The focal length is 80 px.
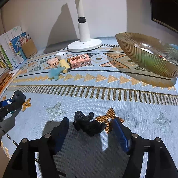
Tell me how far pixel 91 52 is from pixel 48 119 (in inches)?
10.35

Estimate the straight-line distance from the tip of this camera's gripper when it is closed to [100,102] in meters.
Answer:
0.038

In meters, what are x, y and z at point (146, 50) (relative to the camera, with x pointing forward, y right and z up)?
(0.242, 0.215, 0.153)

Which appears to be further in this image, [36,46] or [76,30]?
[36,46]

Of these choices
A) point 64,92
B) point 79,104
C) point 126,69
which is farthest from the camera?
point 126,69

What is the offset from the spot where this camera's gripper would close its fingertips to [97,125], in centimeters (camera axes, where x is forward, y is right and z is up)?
(-2.0, 0.9, 0.1)

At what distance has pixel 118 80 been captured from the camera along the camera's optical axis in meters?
0.179

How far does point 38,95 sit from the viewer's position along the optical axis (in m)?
0.185

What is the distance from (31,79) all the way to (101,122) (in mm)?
269

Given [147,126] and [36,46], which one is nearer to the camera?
[147,126]

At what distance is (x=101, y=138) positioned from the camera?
0.345 feet

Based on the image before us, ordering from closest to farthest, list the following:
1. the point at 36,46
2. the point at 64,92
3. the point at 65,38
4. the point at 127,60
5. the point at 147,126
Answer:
the point at 147,126 < the point at 64,92 < the point at 127,60 < the point at 65,38 < the point at 36,46

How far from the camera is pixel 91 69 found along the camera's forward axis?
0.220 meters

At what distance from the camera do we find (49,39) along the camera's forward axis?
17.50 inches

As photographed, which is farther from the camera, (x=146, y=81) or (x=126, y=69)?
(x=126, y=69)

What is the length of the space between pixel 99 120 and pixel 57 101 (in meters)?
0.093

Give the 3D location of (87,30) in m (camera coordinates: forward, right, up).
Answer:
(0.324, -0.009, 0.274)

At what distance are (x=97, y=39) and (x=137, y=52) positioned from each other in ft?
0.917

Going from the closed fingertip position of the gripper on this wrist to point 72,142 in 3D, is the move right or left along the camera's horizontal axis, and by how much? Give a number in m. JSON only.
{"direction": "left", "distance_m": 0.028}

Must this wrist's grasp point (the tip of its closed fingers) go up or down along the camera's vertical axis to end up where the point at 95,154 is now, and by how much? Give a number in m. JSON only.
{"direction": "down", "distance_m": 0.041}

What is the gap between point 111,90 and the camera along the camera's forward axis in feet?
0.536

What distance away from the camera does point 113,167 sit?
73 millimetres

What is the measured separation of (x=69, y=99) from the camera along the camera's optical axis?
16.2 cm

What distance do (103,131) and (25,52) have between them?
0.652m

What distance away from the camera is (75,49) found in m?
0.310

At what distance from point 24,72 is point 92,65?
1.073 ft

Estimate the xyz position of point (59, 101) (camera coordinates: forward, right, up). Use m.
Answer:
(0.163, -0.060, -0.024)
